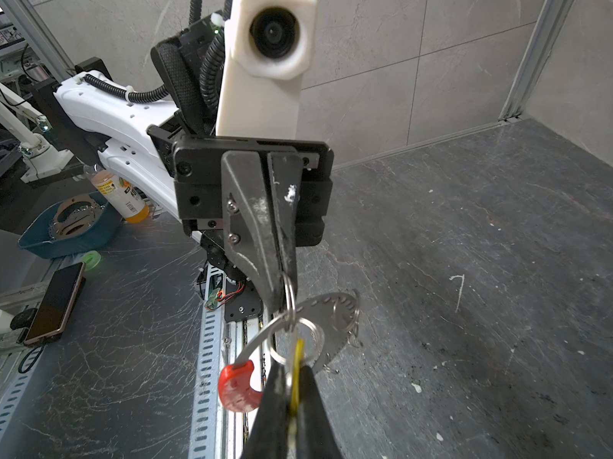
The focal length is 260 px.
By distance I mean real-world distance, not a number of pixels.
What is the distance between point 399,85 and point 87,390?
880 mm

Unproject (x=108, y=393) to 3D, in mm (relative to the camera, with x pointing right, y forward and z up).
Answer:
(-333, 413, -258)

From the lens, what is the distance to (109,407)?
0.40 meters

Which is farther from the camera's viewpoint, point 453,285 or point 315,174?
point 453,285

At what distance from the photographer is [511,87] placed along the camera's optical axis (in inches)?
28.08

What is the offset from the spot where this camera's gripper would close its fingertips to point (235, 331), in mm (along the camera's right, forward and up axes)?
(-120, 353, -117)

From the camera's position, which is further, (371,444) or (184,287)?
(184,287)

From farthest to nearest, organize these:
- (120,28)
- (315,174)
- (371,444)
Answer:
1. (120,28)
2. (371,444)
3. (315,174)

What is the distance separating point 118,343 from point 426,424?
1.729 feet

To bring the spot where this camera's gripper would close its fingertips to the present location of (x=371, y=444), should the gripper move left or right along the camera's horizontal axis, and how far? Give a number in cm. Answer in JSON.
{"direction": "right", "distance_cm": 8.7}

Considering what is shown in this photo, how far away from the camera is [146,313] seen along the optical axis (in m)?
0.50

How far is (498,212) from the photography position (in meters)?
0.52

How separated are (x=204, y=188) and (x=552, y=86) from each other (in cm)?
86.7

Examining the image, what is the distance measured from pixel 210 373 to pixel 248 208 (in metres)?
0.39

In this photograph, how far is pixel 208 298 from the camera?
1.632 feet

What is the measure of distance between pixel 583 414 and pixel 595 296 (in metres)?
0.17

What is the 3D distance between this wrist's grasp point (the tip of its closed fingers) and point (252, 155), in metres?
0.10

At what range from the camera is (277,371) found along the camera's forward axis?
0.09 m

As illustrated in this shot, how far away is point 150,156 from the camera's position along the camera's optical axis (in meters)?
0.28

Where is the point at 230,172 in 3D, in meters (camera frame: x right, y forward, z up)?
(-0.040, 0.132, 0.028)

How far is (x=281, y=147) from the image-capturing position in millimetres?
154

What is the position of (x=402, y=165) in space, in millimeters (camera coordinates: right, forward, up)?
(235, 656, 150)

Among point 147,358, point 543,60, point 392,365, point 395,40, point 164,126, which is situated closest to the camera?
point 164,126

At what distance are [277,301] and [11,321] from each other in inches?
30.40

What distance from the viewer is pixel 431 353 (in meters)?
0.39

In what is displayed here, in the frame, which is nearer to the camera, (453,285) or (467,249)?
(453,285)

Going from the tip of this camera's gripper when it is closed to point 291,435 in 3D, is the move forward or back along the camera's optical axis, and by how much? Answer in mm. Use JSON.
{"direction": "back", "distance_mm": 24}
